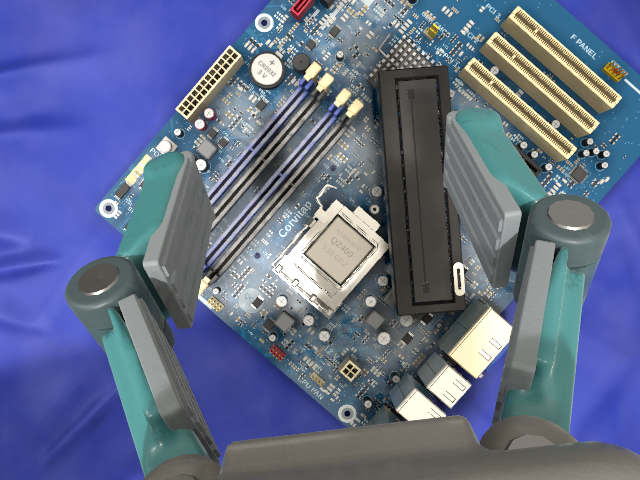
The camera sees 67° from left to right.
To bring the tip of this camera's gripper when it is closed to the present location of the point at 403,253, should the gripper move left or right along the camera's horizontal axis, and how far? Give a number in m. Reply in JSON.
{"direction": "right", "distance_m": 0.049}

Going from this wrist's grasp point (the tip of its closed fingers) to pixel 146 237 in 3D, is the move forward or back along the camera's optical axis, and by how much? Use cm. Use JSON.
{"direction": "back", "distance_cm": 2.6}

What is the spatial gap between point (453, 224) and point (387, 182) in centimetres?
4.7

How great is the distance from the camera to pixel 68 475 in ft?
1.050

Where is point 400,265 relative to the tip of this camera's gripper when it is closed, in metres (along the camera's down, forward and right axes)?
(0.031, 0.157, 0.047)

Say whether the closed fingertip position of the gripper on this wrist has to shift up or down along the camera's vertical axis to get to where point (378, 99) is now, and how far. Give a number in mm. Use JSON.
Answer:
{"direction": "up", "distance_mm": 70}

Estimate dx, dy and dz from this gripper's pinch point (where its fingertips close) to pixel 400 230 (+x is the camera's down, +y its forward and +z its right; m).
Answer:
(0.010, 0.157, 0.047)

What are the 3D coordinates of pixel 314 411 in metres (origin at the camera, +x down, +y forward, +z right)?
(0.113, 0.322, -0.004)

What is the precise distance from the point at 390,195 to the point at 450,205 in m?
0.036

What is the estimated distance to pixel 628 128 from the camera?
312 mm

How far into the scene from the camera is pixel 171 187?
12.3 cm

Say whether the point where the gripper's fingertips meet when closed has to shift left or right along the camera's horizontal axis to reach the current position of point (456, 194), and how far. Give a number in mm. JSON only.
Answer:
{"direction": "right", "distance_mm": 37}

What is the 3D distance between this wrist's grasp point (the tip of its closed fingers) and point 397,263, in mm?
166

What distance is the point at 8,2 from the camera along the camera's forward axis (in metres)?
0.315

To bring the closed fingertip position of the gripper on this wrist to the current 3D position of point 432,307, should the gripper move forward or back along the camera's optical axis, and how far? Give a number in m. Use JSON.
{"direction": "forward", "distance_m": 0.158}

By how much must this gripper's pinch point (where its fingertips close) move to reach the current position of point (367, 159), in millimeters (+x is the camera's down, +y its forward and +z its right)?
(-37, 178, 29)

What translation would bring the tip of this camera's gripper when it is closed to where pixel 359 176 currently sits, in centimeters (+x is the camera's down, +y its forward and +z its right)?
(-2.6, 17.9, 2.4)

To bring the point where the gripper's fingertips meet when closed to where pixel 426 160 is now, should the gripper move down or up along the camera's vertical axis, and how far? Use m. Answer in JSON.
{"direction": "up", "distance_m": 0.032}

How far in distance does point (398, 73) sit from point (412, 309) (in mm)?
141

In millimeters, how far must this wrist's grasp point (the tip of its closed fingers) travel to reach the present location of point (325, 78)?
175
